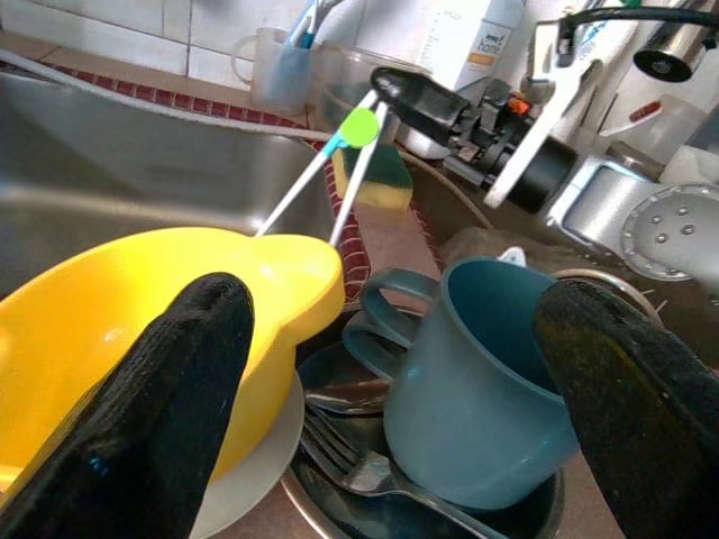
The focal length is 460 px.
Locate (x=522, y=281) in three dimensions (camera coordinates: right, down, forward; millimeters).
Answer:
(76, 7, 214)

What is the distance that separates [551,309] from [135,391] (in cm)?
8.0

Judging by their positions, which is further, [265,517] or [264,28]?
[264,28]

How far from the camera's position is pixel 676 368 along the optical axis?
66 millimetres

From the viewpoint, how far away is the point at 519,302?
218mm

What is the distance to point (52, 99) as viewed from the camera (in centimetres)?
44.3

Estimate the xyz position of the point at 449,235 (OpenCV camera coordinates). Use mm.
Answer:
(119, -43, 619)

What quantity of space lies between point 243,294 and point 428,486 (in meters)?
0.143

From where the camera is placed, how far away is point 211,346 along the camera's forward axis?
0.077 meters

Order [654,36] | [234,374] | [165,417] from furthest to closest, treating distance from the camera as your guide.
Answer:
[654,36] → [234,374] → [165,417]

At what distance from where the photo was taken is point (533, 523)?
18.8cm

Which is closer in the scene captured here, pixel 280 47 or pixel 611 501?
pixel 611 501

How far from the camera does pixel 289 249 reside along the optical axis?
181mm

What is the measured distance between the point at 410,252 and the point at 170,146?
30.1 cm

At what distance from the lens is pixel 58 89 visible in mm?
439

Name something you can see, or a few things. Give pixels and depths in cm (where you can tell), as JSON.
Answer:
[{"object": "yellow-green sponge", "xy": [375, 179]}, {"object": "green disc", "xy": [360, 125], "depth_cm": 30.9}]

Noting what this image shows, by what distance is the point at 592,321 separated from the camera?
0.268ft

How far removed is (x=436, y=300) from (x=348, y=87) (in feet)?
1.159
